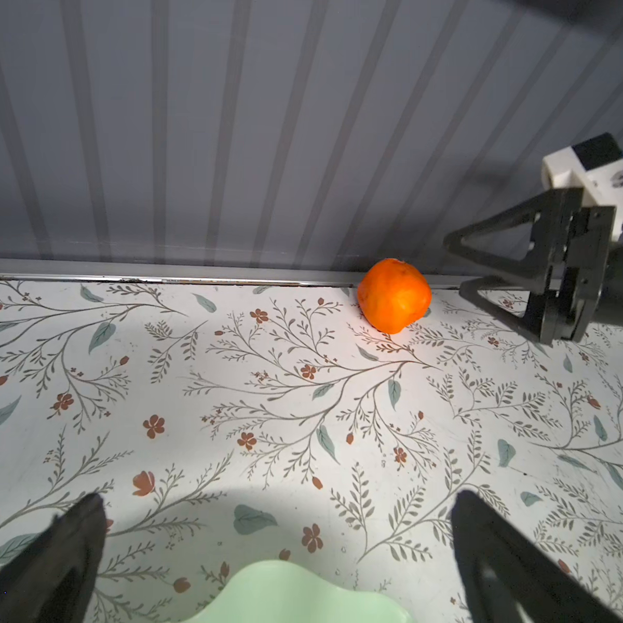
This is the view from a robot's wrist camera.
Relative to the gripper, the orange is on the right.
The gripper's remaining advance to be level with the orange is 26.5 centimetres.
